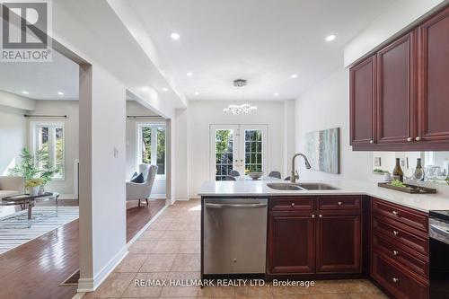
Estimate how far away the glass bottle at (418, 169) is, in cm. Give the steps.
Edge pixels: (418, 157), (418, 180)
True size ≈ 23.8 cm
Size in the image = 180 − 157 = 23 px
Focal length ≈ 220 px
Depth = focal length × true size ÷ size in the image = 220 × 23.8 ÷ 23 = 227.7 cm
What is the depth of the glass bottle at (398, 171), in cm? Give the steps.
Edge pixels: (398, 157), (398, 180)
True size ≈ 26.6 cm
Size in the image = 180 − 157 = 23 px
Depth = focal length × true size ÷ size in the image = 220 × 26.6 ÷ 23 = 254.4 cm
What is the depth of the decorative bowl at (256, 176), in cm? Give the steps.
Edge pixels: (247, 174), (263, 174)
True size ≈ 30.9 cm
Size in the image = 263 − 247 = 16 px
Depth = focal length × true size ÷ size in the image = 220 × 30.9 ÷ 16 = 424.9 cm
